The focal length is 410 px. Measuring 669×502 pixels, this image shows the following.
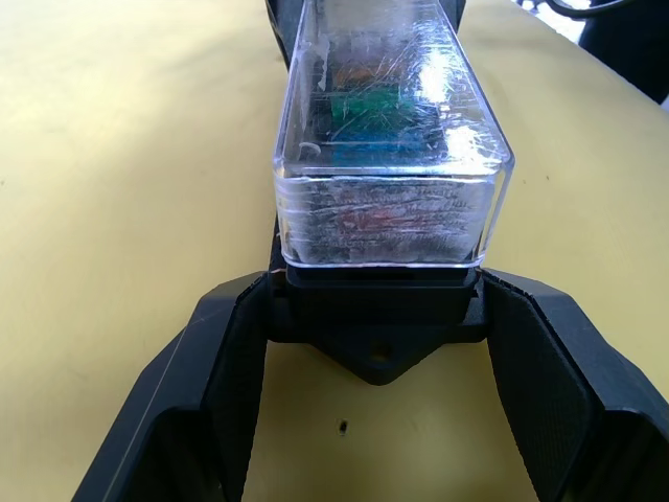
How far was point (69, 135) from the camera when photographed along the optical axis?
0.175 m

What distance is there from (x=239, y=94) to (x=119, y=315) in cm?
13.1

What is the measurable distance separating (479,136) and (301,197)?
35mm

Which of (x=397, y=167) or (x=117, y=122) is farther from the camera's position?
(x=117, y=122)

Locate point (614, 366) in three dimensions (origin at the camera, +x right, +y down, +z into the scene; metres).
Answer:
(0.041, 0.017, 0.060)

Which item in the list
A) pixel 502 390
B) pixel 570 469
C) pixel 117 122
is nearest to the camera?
pixel 570 469

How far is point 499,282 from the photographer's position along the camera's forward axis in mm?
87

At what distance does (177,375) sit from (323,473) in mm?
43

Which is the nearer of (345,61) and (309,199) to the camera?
(309,199)

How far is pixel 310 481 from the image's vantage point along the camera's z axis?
0.084 metres

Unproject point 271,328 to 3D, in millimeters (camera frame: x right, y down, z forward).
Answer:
(-14, 17, 90)

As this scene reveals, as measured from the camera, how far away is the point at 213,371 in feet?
0.201

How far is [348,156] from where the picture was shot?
7.2 cm

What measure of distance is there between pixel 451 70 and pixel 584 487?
0.274ft

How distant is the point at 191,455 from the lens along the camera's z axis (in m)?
0.061

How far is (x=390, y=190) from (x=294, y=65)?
0.044 meters

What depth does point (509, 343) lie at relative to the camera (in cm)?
8.1

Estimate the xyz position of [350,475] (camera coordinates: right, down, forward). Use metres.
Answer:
(0.003, 0.047, 0.086)

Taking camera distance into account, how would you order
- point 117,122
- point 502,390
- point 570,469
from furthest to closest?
point 117,122 → point 502,390 → point 570,469

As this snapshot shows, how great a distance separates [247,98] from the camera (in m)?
0.199

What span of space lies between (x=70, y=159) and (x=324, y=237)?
0.138 metres

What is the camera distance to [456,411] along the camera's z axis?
0.307 ft

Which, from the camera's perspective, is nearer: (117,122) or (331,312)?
(331,312)
